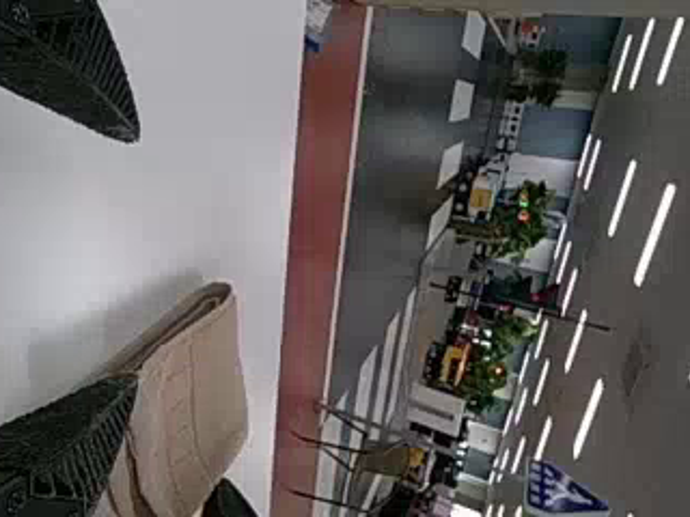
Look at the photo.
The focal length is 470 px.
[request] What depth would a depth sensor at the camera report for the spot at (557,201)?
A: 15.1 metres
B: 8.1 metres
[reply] A
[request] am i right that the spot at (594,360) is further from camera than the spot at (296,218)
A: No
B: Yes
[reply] B
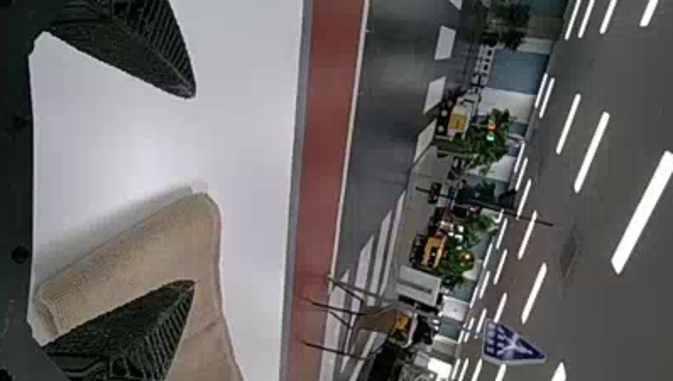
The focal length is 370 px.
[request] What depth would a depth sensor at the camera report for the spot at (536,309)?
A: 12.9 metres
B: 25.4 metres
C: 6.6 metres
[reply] C
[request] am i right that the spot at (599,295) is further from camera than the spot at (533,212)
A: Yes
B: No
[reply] B
